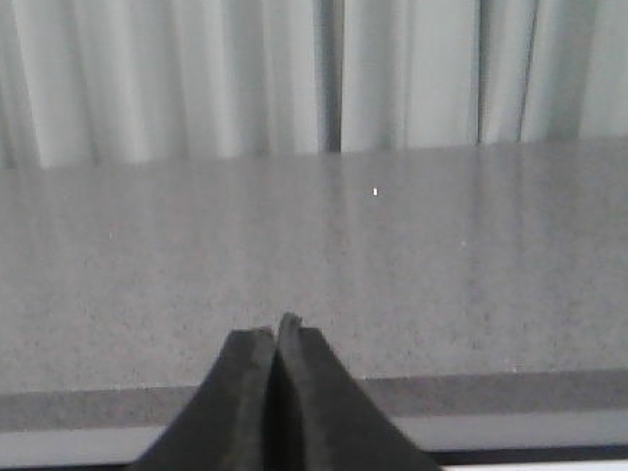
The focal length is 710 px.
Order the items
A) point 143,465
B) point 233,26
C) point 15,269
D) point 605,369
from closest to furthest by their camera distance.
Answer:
point 143,465 → point 605,369 → point 15,269 → point 233,26

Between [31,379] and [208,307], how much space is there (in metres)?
0.174

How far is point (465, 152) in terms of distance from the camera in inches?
43.58

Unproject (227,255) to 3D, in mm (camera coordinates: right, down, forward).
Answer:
(-97, 22, 787)

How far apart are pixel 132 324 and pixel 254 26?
598 mm

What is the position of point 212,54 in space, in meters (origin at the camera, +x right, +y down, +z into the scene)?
(-0.155, -0.278, 1.072)

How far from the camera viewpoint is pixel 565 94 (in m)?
1.147

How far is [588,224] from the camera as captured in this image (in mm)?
818

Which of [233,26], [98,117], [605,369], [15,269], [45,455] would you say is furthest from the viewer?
[98,117]

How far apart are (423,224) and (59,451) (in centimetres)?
46.5

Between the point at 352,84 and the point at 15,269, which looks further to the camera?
the point at 352,84

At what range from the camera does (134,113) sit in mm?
1113

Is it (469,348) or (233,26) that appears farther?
(233,26)

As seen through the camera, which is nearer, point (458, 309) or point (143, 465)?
point (143, 465)

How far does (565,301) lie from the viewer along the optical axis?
659 mm

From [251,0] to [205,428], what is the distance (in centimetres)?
106.0

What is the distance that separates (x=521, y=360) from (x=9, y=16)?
903 mm

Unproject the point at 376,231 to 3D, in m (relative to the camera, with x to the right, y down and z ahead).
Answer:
(0.072, -0.004, 0.827)

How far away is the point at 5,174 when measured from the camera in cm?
112.9

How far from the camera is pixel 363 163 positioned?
1079mm

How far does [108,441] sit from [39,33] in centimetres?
72.7

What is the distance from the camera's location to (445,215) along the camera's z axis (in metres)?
0.864

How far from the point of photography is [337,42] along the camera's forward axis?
3.586 feet
